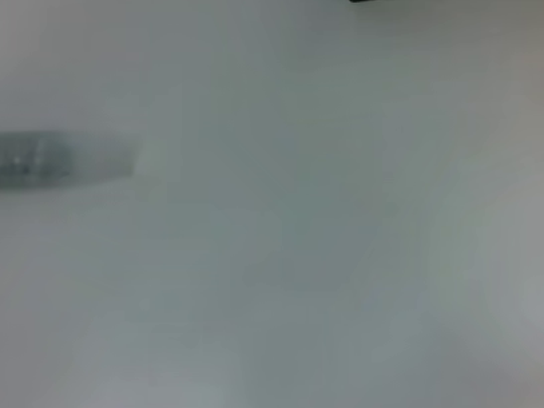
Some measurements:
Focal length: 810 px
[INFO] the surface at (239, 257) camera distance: 8.6 in
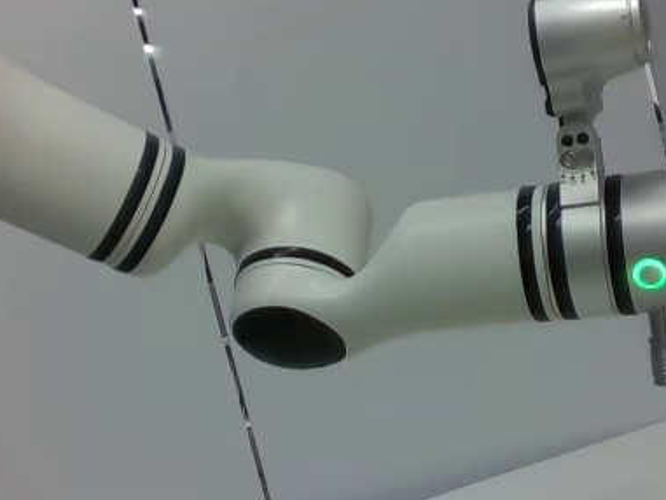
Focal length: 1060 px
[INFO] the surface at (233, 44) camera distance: 33.0 in
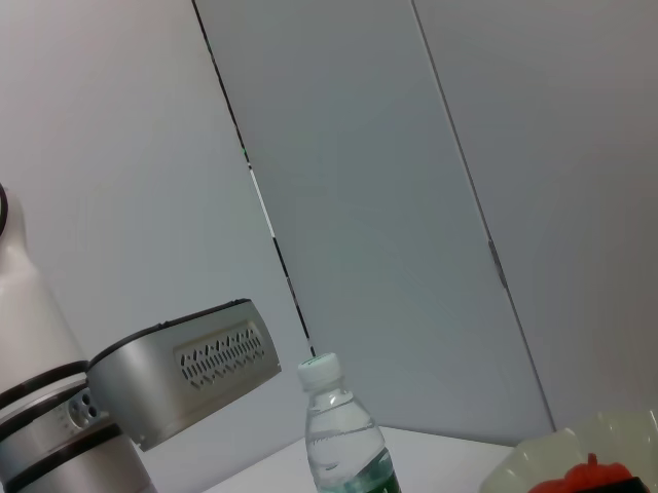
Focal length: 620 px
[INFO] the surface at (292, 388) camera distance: 35.9 in
